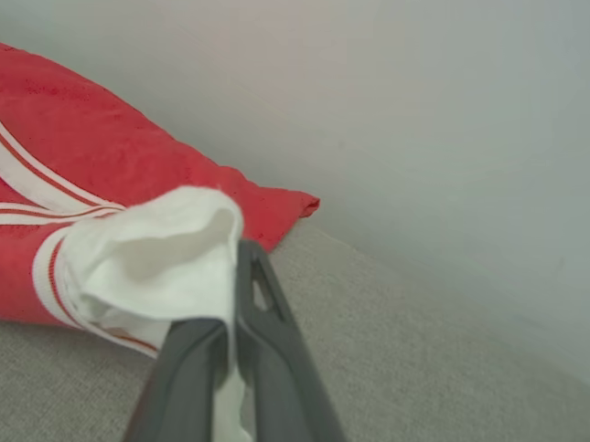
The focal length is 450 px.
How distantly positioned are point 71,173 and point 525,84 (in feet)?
1.207

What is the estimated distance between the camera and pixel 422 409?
0.279 m

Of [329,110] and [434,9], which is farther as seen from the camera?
[329,110]

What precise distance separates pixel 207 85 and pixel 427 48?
0.233m

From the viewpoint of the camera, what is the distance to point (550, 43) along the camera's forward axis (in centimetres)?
37.7

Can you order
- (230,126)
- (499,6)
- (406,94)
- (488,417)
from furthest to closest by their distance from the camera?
(230,126)
(406,94)
(499,6)
(488,417)

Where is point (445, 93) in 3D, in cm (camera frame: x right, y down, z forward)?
(13.3, -11.5, 42.5)

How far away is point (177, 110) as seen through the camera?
537 mm

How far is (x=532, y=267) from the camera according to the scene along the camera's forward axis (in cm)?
49.7

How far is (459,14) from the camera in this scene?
1.263 ft

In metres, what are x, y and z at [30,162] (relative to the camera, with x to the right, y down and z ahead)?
(-0.176, -0.040, 0.275)

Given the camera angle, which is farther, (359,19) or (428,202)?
(428,202)

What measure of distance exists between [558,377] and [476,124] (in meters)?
0.221

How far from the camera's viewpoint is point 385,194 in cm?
50.6

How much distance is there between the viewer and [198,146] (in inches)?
21.87

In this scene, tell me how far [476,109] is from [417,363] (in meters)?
0.241

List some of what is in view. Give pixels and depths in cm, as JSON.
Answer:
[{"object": "pale wall", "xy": [467, 41], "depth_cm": 39.5}]

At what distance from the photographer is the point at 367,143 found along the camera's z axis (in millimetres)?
479
